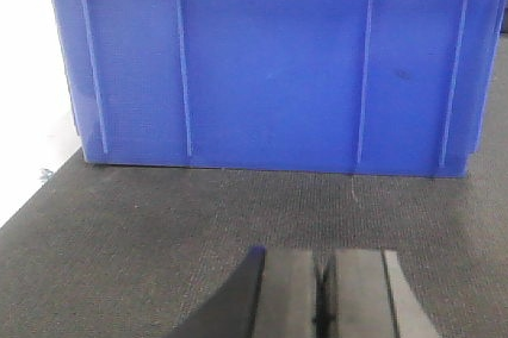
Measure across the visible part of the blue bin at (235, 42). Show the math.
Physical size: about 31.8 cm
Endpoints: (59, 36), (495, 53)
Size in pixels = sqrt((495 - 59)^2 + (53 - 36)^2) = 436 px
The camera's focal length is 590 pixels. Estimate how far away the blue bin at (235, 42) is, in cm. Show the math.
Depth = focal length * physical size / size in pixels = 590 * 31.8 / 436 = 43.0 cm
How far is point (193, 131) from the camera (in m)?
0.462
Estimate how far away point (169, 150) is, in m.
0.470
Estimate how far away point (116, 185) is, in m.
0.446
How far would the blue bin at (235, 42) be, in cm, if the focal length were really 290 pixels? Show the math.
Depth = focal length * physical size / size in pixels = 290 * 31.8 / 436 = 21.2 cm
